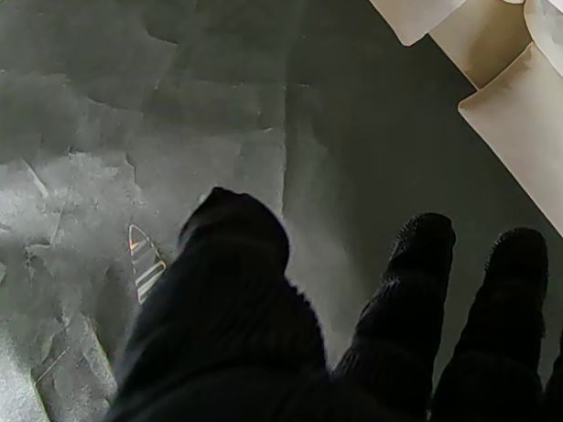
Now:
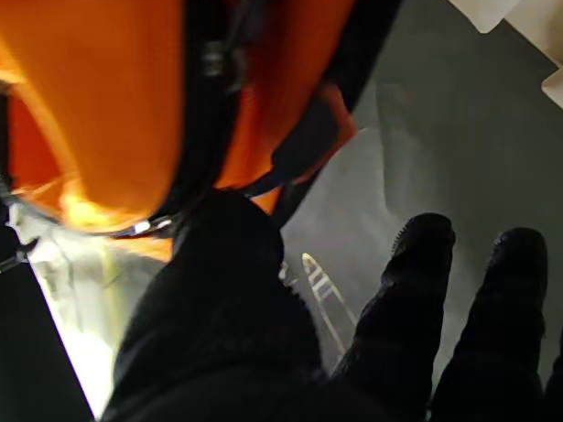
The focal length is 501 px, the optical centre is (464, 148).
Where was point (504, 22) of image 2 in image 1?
[428, 37]
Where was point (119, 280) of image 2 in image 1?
out of view
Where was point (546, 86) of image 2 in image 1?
[462, 107]
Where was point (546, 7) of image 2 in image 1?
[471, 29]
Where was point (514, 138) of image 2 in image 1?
[424, 156]
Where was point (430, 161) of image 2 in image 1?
[335, 170]
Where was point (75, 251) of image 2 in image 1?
out of view
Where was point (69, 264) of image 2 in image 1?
out of view
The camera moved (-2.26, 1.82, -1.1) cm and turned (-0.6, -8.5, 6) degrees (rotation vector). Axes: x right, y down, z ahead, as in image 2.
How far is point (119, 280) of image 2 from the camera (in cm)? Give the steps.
Same point in image 1: out of view, so can't triangulate
Depth by eye ≈ 97.3 cm
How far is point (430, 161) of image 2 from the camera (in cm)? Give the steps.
Same point in image 1: (335, 170)
Lens distortion: small
Without the rotation = (335, 170) rotated by (0.6, 8.5, -6) degrees = (414, 173)
Disparity in x = 414 - 430 = -16 px
Pixels from centre = 414 - 464 = -50 px
Depth = (focal length × move right - pixels from centre × move ahead) / disparity = (501 × (-2.26) - (-50) × (-1.1)) / (-16) = (-1132.26 - 55) / (-16) = -1187.26 / (-16) = 74.2 cm
